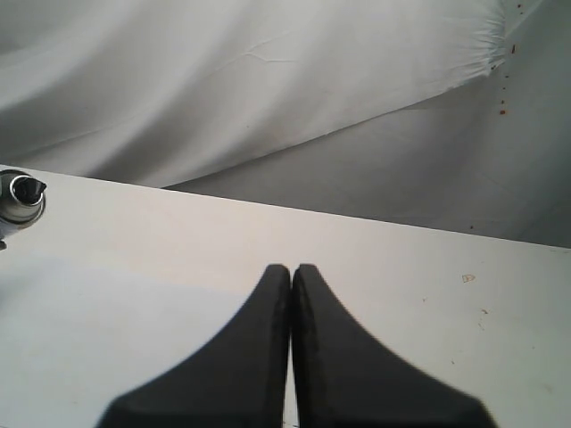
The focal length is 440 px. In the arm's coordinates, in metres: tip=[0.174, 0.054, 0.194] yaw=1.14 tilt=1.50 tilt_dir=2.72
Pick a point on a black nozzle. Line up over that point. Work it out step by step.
Black nozzle: at (28, 189)
Going straight down, the gripper lands: below the image
Gap right in the image: about -0.249 m
Gap up in the image: about 0.306 m
Image right, in the arm's axes = (cos(yaw), sin(yaw)) = (cos(1.14), sin(1.14)) = (0.418, 0.909)
Image up, in the arm's axes = (-sin(yaw), cos(yaw)) = (-0.909, 0.418)
Move = gap right * image right + gap up * image up = -0.249 * (0.418, 0.909) + 0.306 * (-0.909, 0.418) = (-0.382, -0.098) m
Target = tip + move = (0.174, 0.054) + (-0.382, -0.098) = (-0.208, -0.044) m
Distance to move = sqrt((-0.382)^2 + (-0.098)^2) = 0.394 m
Lined up already (within 0.02 m)? 0.394 >= 0.02, so no
